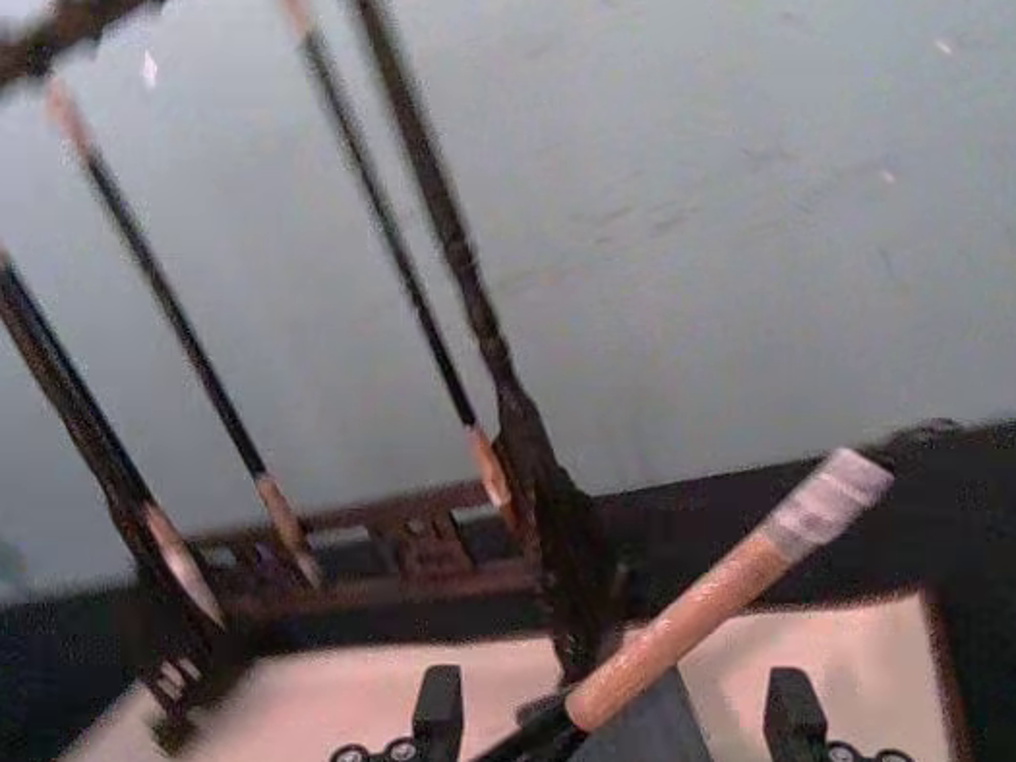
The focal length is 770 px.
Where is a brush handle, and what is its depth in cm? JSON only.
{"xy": [848, 482], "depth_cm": 19.2}
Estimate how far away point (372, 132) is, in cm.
47.1
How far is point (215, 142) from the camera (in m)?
0.502
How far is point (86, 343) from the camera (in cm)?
61.8
